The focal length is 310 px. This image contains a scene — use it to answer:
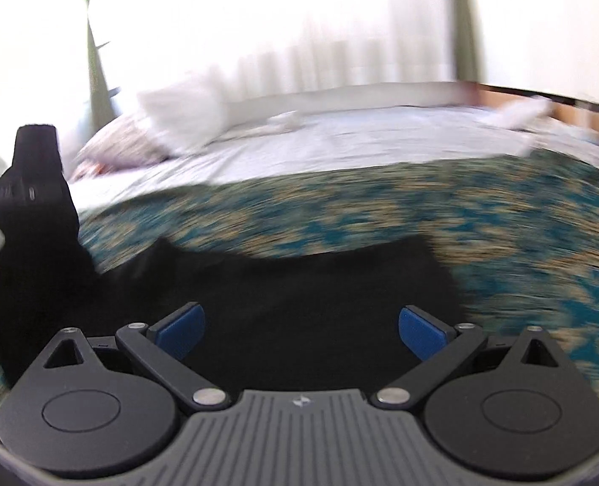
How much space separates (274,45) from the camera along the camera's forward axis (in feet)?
4.904

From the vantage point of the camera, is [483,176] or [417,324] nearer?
[417,324]

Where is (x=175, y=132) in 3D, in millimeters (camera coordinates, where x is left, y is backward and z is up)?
(480, -1102, 424)

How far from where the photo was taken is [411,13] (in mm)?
1326

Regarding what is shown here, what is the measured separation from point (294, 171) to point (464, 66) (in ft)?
4.637

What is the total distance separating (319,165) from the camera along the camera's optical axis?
2.376 ft

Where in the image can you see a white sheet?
[370, 138]

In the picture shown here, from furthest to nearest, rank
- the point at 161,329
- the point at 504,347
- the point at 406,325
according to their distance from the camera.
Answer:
the point at 406,325, the point at 161,329, the point at 504,347

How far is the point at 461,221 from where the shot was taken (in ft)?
1.261

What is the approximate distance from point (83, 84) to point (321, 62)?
57.06 inches

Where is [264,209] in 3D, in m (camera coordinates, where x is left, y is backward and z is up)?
(0.057, -0.518, 0.056)

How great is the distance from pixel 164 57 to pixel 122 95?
36.5 centimetres

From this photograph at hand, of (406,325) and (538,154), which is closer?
(406,325)

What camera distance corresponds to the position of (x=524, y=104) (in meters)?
0.835

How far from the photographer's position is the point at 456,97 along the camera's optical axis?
151.2 centimetres

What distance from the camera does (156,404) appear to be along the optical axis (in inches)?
2.04

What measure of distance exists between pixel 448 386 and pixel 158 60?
6.758 feet

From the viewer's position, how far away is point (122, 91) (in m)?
1.603
